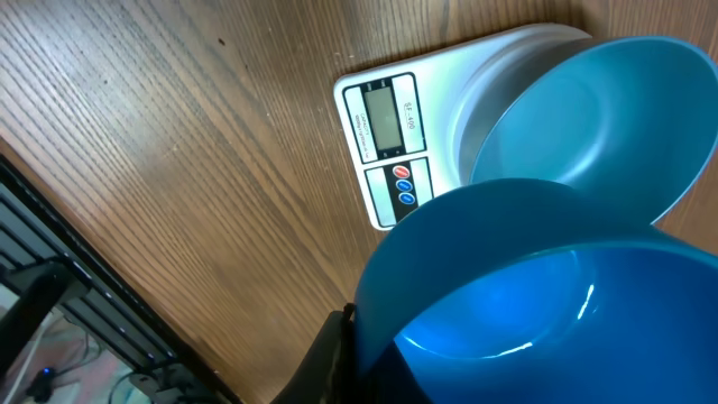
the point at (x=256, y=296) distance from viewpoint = 15.9 inches.
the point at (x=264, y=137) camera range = 11.9 inches.
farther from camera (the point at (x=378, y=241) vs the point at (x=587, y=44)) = The point at (x=378, y=241).
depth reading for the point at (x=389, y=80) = 10.7 inches.
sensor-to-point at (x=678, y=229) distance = 17.2 inches.
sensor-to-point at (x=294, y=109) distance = 11.5 inches.
